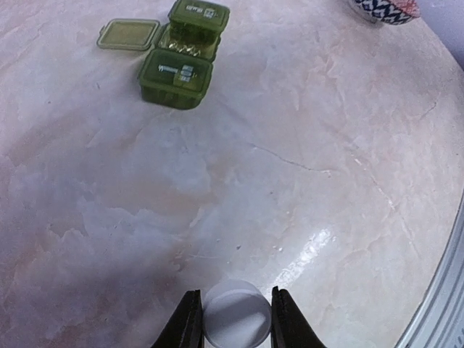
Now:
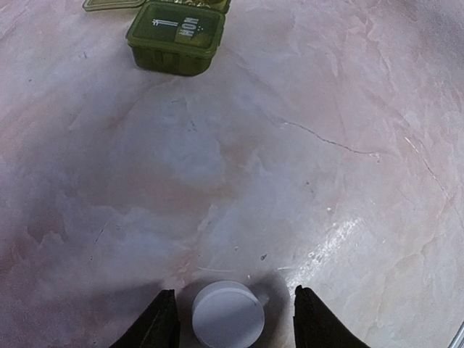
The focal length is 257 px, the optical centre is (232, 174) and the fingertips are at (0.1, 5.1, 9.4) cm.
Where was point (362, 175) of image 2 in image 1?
[315, 187]
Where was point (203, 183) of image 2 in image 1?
[193, 191]
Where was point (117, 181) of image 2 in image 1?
[128, 189]
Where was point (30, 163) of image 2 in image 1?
[52, 173]
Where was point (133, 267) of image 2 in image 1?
[140, 255]
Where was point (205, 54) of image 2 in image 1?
[198, 96]
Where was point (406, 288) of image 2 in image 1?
[356, 277]
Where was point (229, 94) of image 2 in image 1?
[213, 125]
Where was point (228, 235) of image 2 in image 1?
[212, 230]
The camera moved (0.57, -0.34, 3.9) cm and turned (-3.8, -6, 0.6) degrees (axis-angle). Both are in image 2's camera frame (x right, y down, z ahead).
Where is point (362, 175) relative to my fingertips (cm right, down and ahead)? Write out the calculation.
In image 1: (315, 187)
Lens distortion: too large to triangulate
Depth by eye ~ 12.1 cm
Right of the camera ~ 6.7 cm
Down from the camera ~ 0.0 cm
From the fingertips = (right, down, depth) - fingertips = (6.7, 0.0, 12.1) - (0.1, 5.1, 9.4) = (6.6, -5.1, 2.7) cm
Would closing now pinch that exact spot? no
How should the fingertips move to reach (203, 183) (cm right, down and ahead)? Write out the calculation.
In image 1: (193, 191)
Lens distortion: small
Without the rotation = (193, 191) rotated by (3.8, 6, -0.6) degrees = (220, 174)
Parallax in x = 220 - 203 = 17 px
Pixels from centre = 220 - 232 = -12 px
Depth = (focal length * move right - pixels from centre * move ahead) / parallax = (257 * 0.57 - (-12) * 3.9) / 17 = (146.49 - (-46.8)) / 17 = 193.29 / 17 = 11.4 cm
Right of the camera = (x - centre x) * depth / focal length = (203 - 232) * 11.4 / 257 = -1.3 cm
Down from the camera = (y - centre y) * depth / focal length = (183 - 174) * 11.4 / 257 = 0.4 cm
From the fingertips = (right, down, depth) - fingertips = (-1.3, 0.4, 11.4) - (0.1, 5.1, 9.4) = (-1.4, -4.7, 2.0) cm
Would closing now pinch that exact spot? no
